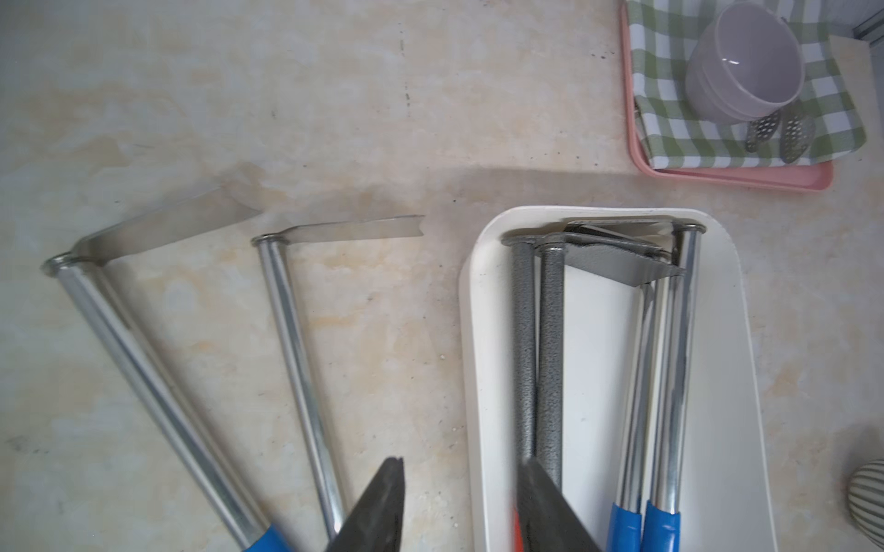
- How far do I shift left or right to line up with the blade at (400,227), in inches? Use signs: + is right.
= -1.8
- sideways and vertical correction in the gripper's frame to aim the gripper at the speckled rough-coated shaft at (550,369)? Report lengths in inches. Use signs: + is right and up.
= +3.2, -3.2
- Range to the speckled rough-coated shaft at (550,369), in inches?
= 9.9
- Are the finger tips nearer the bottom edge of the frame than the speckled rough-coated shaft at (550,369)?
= yes
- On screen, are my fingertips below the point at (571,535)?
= no
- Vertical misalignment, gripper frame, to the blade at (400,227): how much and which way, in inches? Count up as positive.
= +0.1
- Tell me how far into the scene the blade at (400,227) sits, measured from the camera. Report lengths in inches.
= 11.6
